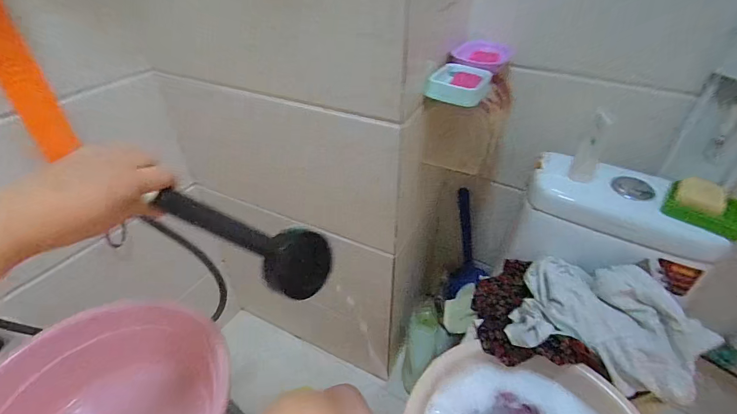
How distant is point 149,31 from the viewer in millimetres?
737

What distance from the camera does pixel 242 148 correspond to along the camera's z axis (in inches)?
36.59

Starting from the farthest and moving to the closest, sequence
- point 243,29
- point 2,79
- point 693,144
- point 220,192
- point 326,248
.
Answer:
point 220,192 > point 243,29 > point 693,144 > point 2,79 > point 326,248

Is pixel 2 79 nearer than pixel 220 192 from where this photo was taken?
Yes

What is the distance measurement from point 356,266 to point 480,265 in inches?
15.17

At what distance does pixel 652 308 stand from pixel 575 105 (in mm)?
590

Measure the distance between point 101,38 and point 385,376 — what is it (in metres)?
1.092

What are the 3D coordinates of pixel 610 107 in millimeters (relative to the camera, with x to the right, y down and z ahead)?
(571, -235, 859)

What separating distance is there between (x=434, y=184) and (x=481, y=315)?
0.449m

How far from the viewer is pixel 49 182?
0.288m

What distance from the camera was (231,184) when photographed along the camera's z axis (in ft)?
3.099

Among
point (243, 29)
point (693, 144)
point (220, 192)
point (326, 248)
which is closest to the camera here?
point (326, 248)

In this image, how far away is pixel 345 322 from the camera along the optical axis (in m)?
1.181

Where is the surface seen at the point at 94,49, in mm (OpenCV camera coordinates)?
(-517, -299, 689)

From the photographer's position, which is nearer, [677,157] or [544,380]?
[544,380]

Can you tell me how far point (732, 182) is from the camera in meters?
0.639

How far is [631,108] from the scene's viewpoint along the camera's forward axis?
809mm

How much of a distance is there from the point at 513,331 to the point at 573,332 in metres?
0.103

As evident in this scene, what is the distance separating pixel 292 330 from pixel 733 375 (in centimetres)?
120.3

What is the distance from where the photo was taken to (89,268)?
78.3cm

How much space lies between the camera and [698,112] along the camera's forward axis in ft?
2.159

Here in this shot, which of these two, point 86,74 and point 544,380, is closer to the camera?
point 544,380

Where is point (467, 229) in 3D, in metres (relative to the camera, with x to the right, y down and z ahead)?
(0.287, 0.064, 1.054)
